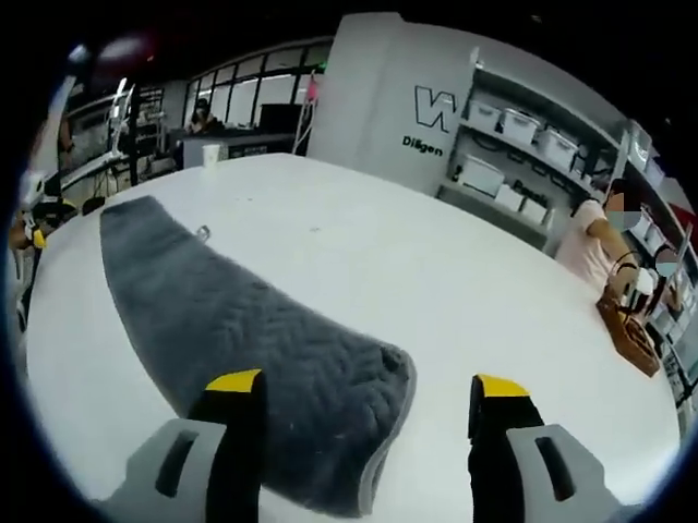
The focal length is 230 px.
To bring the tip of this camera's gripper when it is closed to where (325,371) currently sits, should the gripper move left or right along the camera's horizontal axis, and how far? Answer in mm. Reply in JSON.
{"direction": "left", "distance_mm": 42}

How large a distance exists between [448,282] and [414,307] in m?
0.11

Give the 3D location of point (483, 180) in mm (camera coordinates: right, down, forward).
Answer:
(1105, -817, 1749)

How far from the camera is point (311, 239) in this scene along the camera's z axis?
38.4cm

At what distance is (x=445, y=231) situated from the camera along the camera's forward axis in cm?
56.3

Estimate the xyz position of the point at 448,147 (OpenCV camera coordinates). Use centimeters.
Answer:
(74.1, -104.1, 164.3)

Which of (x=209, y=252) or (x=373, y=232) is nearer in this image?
(x=209, y=252)

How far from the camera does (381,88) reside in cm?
196.3

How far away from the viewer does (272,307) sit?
23.4cm

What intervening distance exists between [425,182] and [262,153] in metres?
1.87

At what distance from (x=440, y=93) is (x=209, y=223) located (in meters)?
2.58

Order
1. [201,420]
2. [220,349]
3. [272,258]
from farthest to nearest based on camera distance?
1. [272,258]
2. [220,349]
3. [201,420]

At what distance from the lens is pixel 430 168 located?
2260 millimetres

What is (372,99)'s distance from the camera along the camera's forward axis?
6.616 feet

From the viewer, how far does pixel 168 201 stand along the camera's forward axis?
405 mm

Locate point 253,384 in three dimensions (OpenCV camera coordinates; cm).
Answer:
(-5.0, 5.3, 9.1)

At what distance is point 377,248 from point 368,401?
0.28 meters

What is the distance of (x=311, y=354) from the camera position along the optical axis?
20.0 cm

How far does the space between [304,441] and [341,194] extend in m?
0.60

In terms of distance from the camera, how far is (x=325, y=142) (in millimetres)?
2435

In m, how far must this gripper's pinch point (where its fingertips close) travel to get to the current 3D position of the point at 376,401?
0.07

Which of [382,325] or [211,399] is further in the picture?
[382,325]

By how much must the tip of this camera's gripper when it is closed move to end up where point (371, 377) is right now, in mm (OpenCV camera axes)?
(-2, 38, 59)

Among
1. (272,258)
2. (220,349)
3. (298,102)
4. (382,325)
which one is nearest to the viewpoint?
(220,349)

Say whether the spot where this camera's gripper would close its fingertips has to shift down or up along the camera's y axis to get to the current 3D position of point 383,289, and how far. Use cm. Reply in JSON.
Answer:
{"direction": "up", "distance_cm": 3.0}

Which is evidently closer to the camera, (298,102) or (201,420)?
(201,420)

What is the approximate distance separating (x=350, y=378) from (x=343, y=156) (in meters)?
2.71
